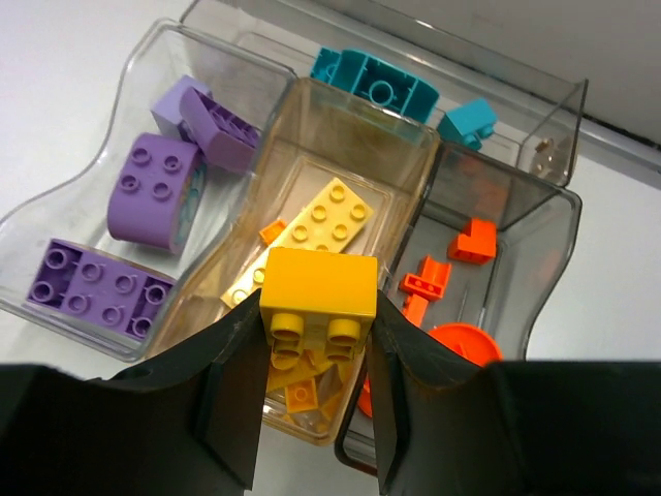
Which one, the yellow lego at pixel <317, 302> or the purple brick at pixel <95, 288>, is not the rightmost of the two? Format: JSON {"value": "the purple brick"}
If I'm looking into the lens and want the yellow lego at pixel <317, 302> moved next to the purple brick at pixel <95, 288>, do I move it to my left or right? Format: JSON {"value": "right"}
